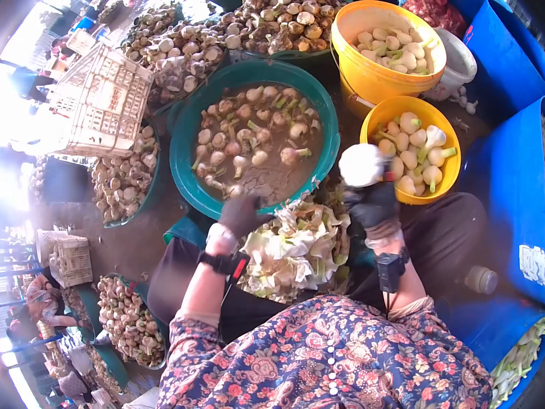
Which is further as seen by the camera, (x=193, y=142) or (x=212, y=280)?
(x=193, y=142)

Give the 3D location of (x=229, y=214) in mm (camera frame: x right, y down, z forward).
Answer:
(-83, 19, 395)

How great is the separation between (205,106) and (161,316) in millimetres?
695

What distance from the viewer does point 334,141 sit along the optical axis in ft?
1.791

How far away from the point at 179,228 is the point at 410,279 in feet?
1.977

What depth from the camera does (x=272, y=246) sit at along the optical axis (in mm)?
493

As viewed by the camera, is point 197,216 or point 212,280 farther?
point 197,216

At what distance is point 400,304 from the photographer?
29.1 cm

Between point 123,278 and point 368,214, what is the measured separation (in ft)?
3.164

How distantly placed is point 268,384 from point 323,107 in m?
0.653

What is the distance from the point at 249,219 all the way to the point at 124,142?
547 mm

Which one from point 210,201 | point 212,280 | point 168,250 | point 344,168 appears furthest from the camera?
point 210,201

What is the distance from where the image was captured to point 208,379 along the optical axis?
0.169 m

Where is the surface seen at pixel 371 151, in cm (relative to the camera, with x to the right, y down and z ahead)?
(13.5, -7.3, 25.8)

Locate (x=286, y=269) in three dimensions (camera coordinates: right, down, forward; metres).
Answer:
(0.033, 0.156, 0.491)

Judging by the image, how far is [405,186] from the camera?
1.447 feet

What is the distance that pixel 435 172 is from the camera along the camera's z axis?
0.411 metres

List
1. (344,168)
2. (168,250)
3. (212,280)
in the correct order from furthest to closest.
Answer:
(168,250) > (212,280) > (344,168)

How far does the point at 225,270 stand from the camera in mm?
372

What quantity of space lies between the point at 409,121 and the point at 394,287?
0.404 metres

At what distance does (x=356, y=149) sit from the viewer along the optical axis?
0.897 ft

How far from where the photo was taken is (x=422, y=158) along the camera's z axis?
442mm

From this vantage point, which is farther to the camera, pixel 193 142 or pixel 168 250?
pixel 193 142
